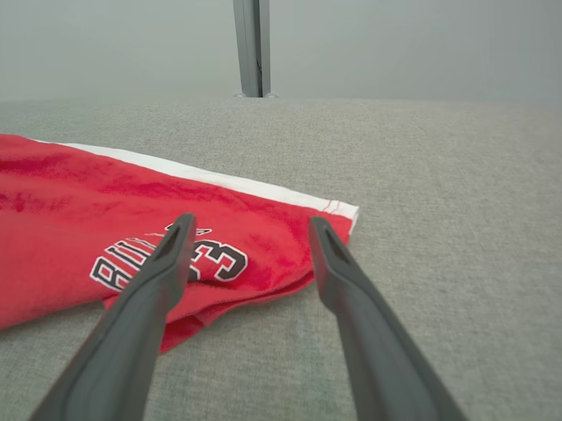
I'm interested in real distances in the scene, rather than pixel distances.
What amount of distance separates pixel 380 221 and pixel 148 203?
147mm

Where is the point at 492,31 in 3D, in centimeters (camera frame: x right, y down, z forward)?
(35.1, -29.8, 48.4)

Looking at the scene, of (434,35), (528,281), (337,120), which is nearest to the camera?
(528,281)

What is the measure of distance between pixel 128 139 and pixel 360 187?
0.673 ft

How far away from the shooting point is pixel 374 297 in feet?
0.24

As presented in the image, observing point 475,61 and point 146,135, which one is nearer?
point 146,135

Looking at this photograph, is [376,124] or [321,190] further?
[376,124]

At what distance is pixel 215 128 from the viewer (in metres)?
0.26

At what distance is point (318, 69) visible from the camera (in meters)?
0.56

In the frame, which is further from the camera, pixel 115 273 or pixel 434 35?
pixel 434 35

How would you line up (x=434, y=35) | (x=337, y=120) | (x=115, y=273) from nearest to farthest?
1. (x=115, y=273)
2. (x=337, y=120)
3. (x=434, y=35)

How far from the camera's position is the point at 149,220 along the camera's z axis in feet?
0.55

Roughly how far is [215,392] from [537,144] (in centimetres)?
30.2

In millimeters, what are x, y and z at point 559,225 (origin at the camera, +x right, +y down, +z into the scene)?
(166, 9, 179)

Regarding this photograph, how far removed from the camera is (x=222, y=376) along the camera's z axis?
0.12m

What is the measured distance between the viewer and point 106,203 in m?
0.17

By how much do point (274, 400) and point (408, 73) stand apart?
1.967 ft

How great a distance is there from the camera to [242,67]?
582 millimetres

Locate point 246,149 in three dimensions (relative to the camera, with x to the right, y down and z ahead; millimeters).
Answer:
(-28, -51, 233)

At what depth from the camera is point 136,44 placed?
0.56 metres

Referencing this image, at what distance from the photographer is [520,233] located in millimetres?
173

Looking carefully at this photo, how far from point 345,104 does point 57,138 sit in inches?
11.54

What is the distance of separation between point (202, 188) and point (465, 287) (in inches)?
6.18
